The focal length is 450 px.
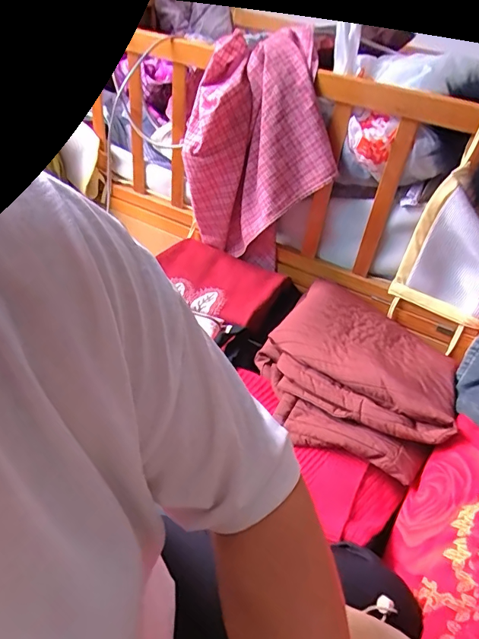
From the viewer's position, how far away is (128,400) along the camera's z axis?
22.6cm

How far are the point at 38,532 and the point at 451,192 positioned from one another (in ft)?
2.09

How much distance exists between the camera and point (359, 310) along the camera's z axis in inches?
30.62

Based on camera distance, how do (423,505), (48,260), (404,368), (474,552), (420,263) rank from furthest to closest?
(420,263), (404,368), (423,505), (474,552), (48,260)

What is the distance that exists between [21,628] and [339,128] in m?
0.72

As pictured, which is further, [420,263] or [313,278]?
[313,278]

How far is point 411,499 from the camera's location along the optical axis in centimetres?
60.8

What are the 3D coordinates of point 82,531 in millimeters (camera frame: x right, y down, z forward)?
(-75, 101, 213)

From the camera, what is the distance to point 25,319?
0.19 metres

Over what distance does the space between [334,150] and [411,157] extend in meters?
0.12

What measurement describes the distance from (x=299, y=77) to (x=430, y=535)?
0.65m

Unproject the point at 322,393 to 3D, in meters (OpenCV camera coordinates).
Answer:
(0.122, 0.109, 0.656)

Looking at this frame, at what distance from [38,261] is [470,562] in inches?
20.56

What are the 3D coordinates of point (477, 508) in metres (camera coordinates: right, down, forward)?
(0.277, 0.220, 0.522)

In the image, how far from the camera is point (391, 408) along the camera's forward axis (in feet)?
2.06

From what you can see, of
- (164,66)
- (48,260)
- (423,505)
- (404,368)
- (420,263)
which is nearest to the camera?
(48,260)

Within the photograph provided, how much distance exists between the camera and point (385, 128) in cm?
66.5

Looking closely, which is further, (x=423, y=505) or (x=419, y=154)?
(x=419, y=154)

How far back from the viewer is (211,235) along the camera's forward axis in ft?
2.97

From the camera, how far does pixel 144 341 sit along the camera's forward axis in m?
0.23

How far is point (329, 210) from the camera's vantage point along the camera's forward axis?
0.82 meters

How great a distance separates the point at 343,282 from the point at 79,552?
733mm

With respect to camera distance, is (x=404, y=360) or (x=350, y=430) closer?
(x=350, y=430)
